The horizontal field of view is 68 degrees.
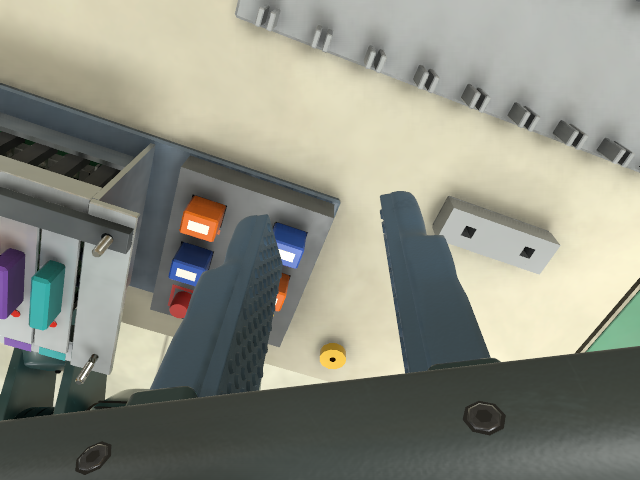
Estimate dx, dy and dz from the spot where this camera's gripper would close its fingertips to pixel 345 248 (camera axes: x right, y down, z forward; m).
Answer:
(0.021, 0.011, 0.293)

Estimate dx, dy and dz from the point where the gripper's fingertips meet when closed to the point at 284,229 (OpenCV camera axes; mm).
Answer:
(-32, -6, 238)

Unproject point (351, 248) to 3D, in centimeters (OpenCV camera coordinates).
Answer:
(2.9, 0.8, 44.5)

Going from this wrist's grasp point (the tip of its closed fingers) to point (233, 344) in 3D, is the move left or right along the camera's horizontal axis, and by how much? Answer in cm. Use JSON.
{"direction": "left", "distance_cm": 2.1}

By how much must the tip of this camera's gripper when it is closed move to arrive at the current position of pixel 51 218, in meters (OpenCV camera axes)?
(-0.169, -0.010, 0.142)

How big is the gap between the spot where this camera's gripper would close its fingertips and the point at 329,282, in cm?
31.6

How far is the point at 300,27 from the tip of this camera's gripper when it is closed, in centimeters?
24.6

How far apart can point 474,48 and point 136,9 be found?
24.9 cm

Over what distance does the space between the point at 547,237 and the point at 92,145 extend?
1.280ft

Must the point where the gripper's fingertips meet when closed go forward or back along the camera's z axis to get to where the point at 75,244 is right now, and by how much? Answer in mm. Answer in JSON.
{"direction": "forward", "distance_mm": 161}

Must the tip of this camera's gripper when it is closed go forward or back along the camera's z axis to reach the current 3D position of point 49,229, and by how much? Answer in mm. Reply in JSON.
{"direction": "forward", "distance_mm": 146}

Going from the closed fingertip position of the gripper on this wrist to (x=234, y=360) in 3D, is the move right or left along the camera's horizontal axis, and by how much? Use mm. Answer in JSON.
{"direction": "left", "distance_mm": 21}

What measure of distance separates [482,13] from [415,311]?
1.023 feet

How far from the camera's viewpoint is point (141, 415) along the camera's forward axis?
6.8 cm

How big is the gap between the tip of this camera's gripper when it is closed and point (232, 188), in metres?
0.244

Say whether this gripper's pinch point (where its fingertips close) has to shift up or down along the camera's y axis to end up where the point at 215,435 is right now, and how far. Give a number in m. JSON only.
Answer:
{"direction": "down", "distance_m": 0.028}

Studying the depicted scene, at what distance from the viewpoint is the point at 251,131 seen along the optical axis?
393mm

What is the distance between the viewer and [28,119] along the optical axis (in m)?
0.387

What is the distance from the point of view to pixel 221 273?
0.400 feet

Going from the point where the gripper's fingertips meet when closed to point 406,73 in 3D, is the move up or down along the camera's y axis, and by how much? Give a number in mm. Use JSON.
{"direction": "up", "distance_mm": 122}
